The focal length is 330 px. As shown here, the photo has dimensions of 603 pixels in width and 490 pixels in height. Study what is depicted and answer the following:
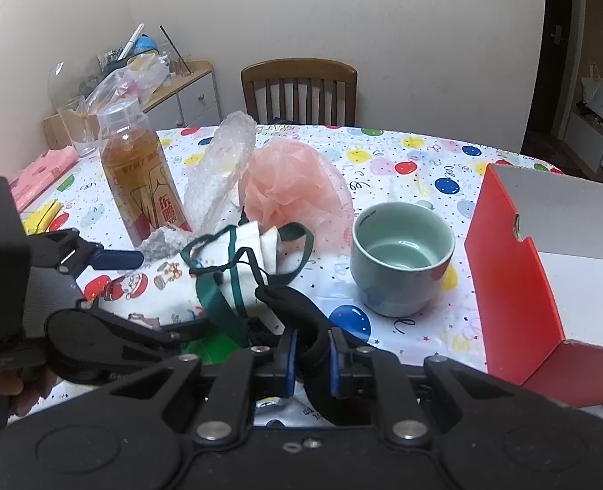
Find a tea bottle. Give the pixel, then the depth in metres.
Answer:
[142,176], 0.284 metres

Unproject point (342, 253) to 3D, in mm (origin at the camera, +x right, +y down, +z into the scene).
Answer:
(43, 8, 345)

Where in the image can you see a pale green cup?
(399, 261)

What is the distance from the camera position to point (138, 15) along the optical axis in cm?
98.8

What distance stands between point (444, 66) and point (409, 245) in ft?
3.34

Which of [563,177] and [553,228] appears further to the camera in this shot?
[553,228]

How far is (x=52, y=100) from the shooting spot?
2.264 ft

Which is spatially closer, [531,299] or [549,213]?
[531,299]

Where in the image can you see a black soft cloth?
(303, 310)

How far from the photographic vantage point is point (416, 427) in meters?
0.06

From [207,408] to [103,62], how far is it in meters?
1.23

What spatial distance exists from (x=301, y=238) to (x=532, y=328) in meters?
0.24

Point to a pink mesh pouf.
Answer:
[294,185]

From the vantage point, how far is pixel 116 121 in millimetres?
254

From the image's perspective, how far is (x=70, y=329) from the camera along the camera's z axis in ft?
0.50

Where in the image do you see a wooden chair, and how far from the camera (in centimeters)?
(298, 92), 114.4 centimeters

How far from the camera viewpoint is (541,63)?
1.88 meters

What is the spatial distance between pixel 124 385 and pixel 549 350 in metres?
0.20

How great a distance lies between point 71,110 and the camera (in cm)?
62.7

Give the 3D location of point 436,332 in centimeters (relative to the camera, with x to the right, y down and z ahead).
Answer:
(11.7, 7.5, 26.3)

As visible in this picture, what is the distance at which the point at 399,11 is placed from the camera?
34.95 inches

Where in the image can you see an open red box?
[588, 265]
